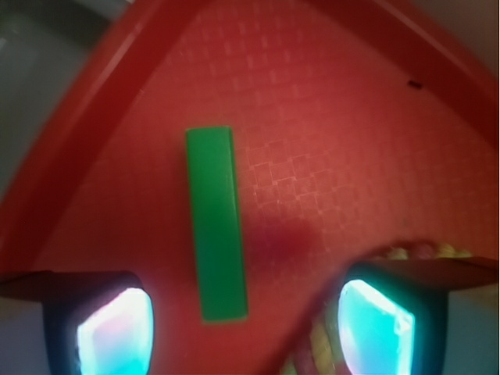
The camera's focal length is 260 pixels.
Measure longest side of the green block @ (216, 223). I need it in inches. Round it. Say it as you would aloud. -> two inches
Would the green block @ (216, 223) go between two walls 1 inch apart? Write 1 for yes and 0 for no. -> 1
